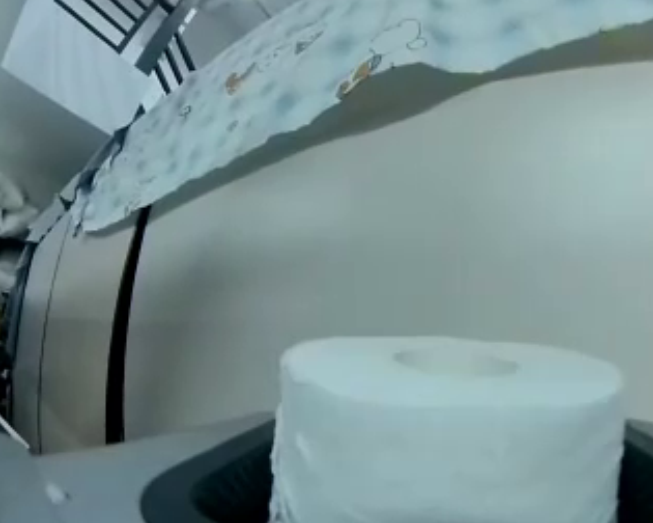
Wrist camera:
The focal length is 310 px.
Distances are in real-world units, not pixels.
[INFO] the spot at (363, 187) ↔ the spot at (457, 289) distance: 0.14 metres
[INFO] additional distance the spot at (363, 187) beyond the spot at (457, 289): 0.09 metres
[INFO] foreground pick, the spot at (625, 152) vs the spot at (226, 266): the spot at (625, 152)
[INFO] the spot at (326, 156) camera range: 0.35 metres
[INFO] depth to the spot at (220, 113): 0.56 metres
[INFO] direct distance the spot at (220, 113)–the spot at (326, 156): 0.32 metres
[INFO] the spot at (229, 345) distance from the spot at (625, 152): 0.43 metres
